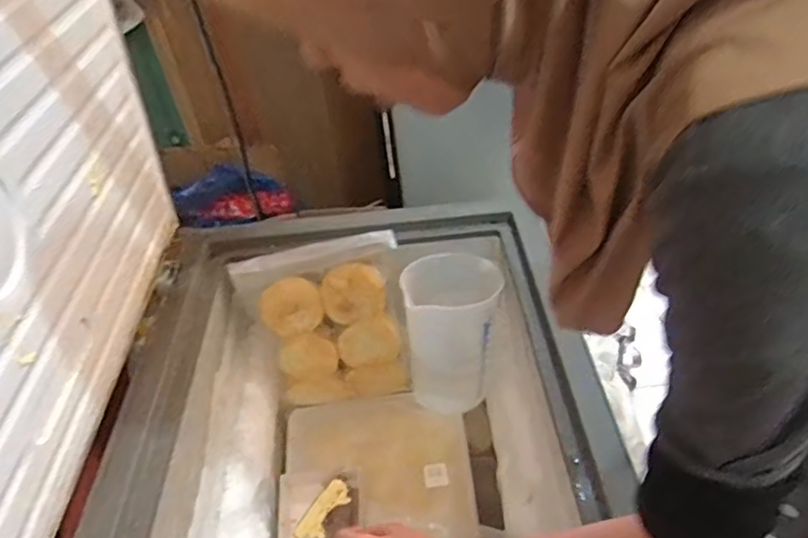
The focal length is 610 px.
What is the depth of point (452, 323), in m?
0.885
